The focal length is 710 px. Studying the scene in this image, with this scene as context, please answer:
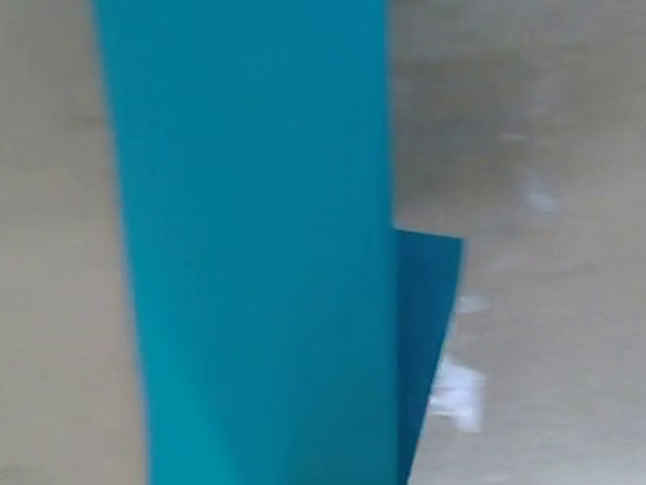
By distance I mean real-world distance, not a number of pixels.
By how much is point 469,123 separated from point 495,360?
0.162ft

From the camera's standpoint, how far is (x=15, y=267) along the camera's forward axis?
0.163 metres

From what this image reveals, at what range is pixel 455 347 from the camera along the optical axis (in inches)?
5.91

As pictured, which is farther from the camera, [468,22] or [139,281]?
[139,281]

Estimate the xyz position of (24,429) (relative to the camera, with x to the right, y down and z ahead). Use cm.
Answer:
(-7.3, 4.6, 17.1)

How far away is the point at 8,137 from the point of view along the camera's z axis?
158mm

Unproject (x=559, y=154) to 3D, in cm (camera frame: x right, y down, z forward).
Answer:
(4.6, -1.7, 13.9)

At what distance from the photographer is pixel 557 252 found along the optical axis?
0.143 m

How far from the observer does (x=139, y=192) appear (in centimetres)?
15.3

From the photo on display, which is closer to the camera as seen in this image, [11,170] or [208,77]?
[208,77]

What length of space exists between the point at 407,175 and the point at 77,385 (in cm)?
9.2

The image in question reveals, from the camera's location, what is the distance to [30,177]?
0.520 ft

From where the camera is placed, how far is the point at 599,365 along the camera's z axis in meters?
0.146

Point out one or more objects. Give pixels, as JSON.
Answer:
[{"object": "strip", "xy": [252, 210]}]

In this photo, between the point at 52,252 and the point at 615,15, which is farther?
the point at 52,252

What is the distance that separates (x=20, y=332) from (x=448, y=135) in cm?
10.8

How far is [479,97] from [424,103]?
1.1cm

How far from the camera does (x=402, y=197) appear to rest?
0.146m
